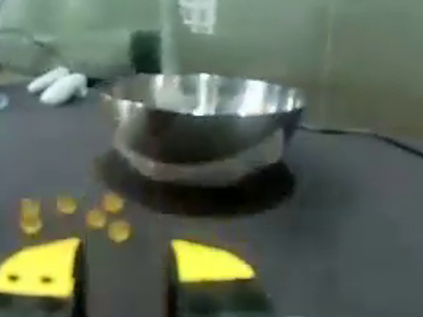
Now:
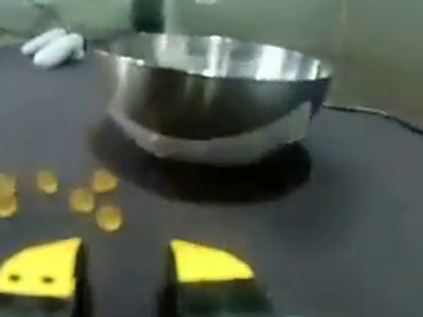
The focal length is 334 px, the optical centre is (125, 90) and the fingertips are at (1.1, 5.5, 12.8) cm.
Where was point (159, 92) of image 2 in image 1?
[156, 128]
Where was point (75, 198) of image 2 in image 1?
[91, 217]
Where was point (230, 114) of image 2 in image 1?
[217, 143]
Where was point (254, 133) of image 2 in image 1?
[237, 157]
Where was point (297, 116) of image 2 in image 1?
[272, 142]
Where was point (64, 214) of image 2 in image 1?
[81, 230]
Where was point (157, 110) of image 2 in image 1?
[155, 142]
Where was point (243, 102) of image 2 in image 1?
[228, 132]
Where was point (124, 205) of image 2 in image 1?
[132, 220]
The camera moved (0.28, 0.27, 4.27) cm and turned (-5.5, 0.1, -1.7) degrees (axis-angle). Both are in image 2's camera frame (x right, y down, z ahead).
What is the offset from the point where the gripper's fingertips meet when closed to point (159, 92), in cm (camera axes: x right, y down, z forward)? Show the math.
In image 1: (156, 128)
Lens distortion: small
Without the rotation = (156, 128) rotated by (5.5, -0.1, 1.7) degrees = (155, 97)
Shift in y = 97 - 92 = 5 px, too small to triangulate
Estimated depth ≈ 19.1 cm
Right of the camera = (x - centre x) × depth / focal length = (159 - 125) × 19.1 / 334 = 1.9 cm
Down from the camera = (y - centre y) × depth / focal length = (92 - 90) × 19.1 / 334 = 0.1 cm
Offset = (right, down, depth) - fingertips = (1.9, 0.1, 19.1) - (1.1, 5.5, 12.8) = (0.8, -5.4, 6.3) cm
Would the fingertips close on that exact spot? no
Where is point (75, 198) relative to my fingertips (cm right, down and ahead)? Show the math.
In image 1: (91, 217)
Lens distortion: too large to triangulate
Estimated depth ≈ 20.3 cm
Right of the camera ≈ -3.2 cm
Down from the camera ≈ 6.9 cm
Offset = (right, down, depth) - fingertips = (-3.2, 6.9, 20.3) - (1.1, 5.5, 12.8) = (-4.3, 1.4, 7.5) cm
Would the fingertips close on that exact spot? no
